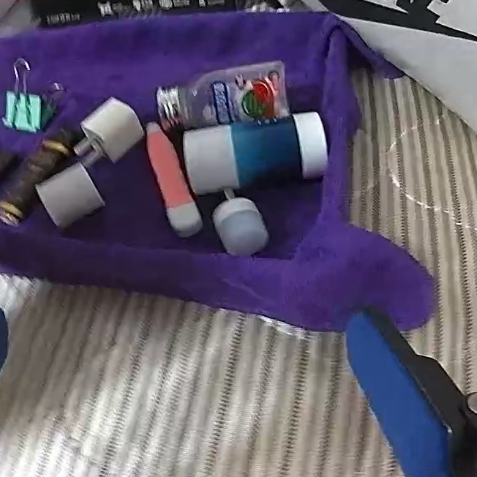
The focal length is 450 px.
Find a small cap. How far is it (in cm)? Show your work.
Position in the image: (240, 226)
Edge pixels: (219, 236), (261, 217)
Apparent span = √((261 − 219)² + (236 − 217)²) = 46 px
Actual span ≈ 2.3 cm
Depth = focal length × actual span ÷ apparent span = 450 × 2.3 ÷ 46 = 22.5 cm
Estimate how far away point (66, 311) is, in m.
0.238
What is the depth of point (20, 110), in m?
0.342
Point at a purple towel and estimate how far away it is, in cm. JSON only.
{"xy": [321, 268], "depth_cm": 17.7}
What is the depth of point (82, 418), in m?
0.196
